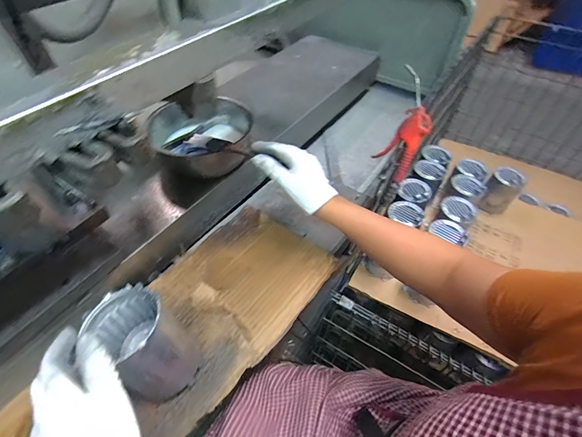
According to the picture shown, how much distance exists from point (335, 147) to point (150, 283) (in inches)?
21.88

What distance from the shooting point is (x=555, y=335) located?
246mm

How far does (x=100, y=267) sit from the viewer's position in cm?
44.0

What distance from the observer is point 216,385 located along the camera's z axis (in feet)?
1.378

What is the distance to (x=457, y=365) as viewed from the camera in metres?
0.740

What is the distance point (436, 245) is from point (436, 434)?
224mm

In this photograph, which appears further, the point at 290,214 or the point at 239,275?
the point at 290,214

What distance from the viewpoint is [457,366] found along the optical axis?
741 millimetres

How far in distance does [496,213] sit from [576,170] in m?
0.475

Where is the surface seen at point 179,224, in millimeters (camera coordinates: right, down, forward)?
(-191, 10, 563)

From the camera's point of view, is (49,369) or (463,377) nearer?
(49,369)

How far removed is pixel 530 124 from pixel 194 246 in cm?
124.2

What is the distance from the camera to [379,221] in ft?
1.528

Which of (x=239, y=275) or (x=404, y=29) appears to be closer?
(x=239, y=275)

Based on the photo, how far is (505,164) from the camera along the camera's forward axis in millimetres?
1215

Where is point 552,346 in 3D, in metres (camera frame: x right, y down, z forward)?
(0.195, 0.095, 0.244)

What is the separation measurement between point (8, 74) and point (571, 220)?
4.023 ft

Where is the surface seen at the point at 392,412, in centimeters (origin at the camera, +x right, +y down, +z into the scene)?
(14.5, 27.8, 47.0)

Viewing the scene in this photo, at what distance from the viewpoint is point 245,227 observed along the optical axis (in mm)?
596

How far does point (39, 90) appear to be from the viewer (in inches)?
9.89

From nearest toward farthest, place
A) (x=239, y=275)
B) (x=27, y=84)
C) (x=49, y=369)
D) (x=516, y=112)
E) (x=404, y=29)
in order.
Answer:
1. (x=27, y=84)
2. (x=49, y=369)
3. (x=239, y=275)
4. (x=404, y=29)
5. (x=516, y=112)

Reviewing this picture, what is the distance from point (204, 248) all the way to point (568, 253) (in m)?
1.068

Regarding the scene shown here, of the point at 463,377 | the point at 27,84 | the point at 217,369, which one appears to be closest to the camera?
the point at 27,84
